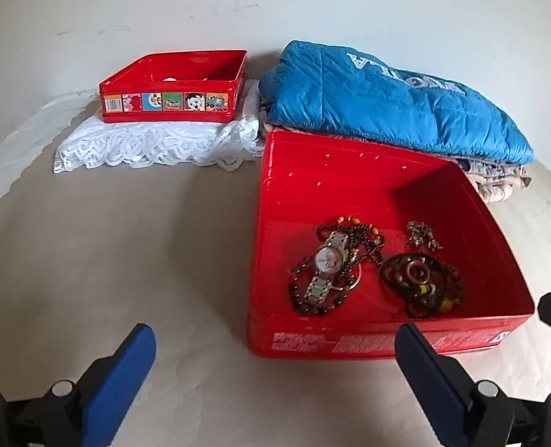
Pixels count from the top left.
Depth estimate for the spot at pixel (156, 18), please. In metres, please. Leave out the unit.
0.503

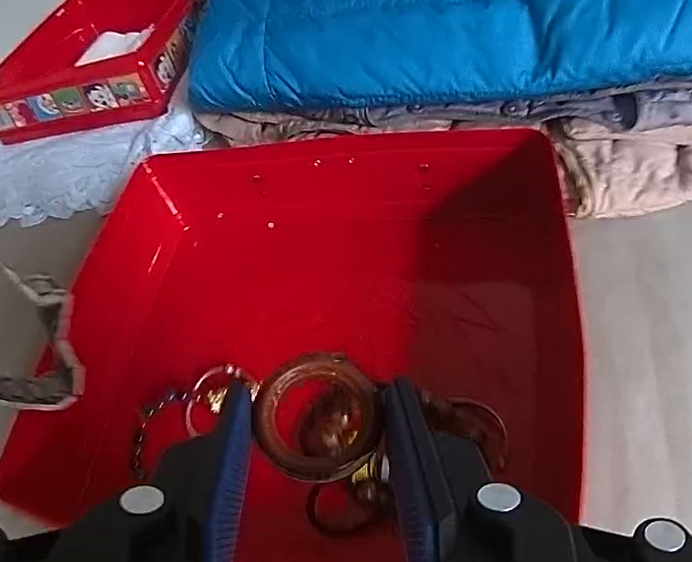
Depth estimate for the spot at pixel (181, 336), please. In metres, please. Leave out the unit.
0.329

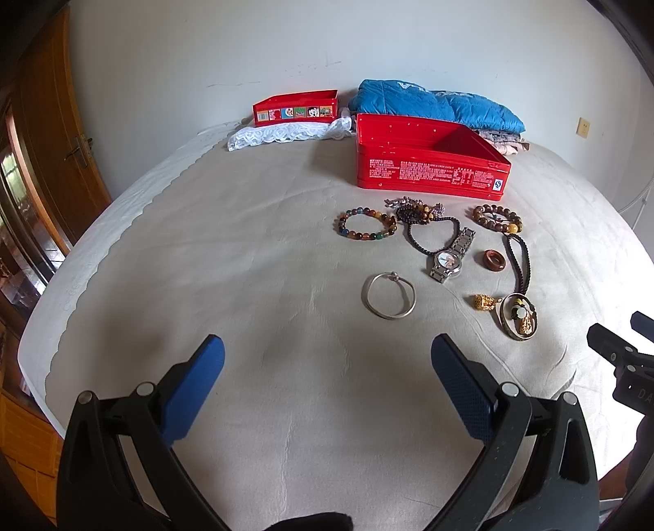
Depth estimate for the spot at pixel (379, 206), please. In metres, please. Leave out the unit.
0.323

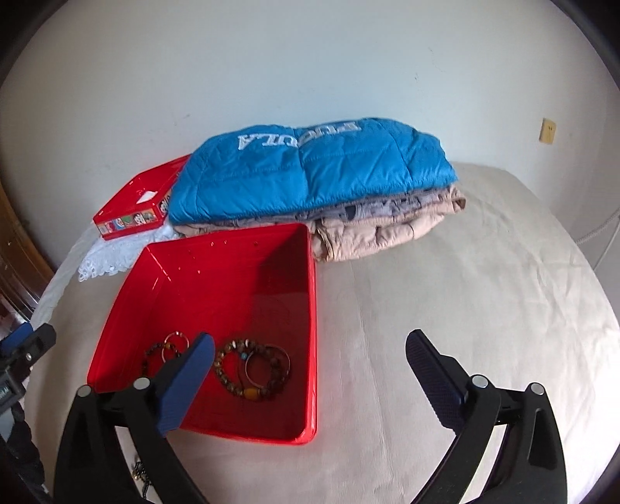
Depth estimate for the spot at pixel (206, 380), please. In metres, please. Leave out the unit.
0.222

